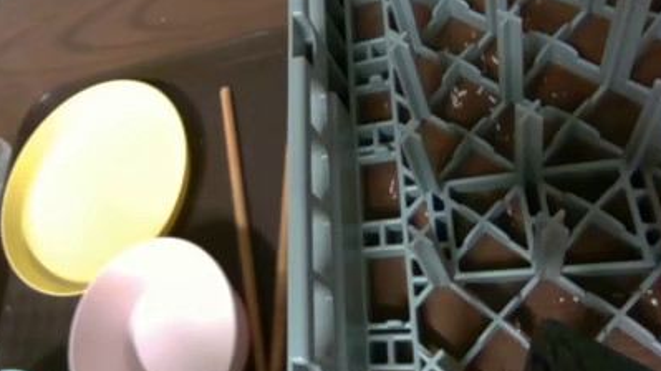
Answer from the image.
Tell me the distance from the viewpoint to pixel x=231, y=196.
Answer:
0.388 metres
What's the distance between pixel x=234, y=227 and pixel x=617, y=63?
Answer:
0.249 metres
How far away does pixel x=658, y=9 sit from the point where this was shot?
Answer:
0.337 metres
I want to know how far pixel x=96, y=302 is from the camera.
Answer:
0.358 metres
